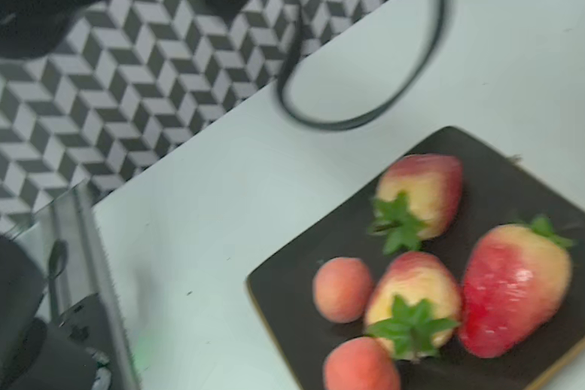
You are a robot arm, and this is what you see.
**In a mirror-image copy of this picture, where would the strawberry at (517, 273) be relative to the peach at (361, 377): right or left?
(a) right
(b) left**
(b)

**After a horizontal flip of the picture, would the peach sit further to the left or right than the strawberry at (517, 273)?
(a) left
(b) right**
(b)

